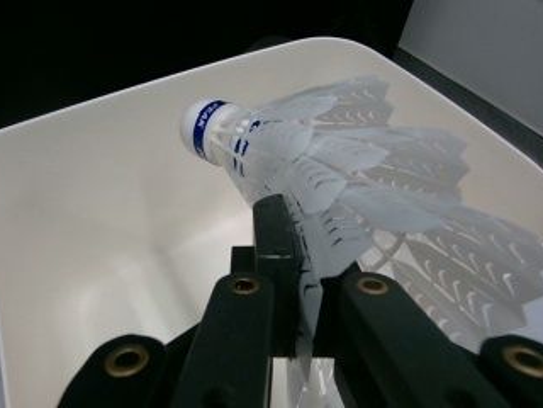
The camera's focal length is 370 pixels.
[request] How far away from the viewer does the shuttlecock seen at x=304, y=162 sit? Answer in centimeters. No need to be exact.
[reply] 12
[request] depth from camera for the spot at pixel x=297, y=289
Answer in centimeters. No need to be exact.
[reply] 8
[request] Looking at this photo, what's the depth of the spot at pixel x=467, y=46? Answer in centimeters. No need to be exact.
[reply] 131
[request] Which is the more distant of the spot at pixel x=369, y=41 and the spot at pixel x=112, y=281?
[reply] spot at pixel x=369, y=41
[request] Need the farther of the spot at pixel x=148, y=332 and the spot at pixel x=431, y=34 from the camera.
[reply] spot at pixel x=431, y=34
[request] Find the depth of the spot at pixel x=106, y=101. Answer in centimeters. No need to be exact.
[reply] 20
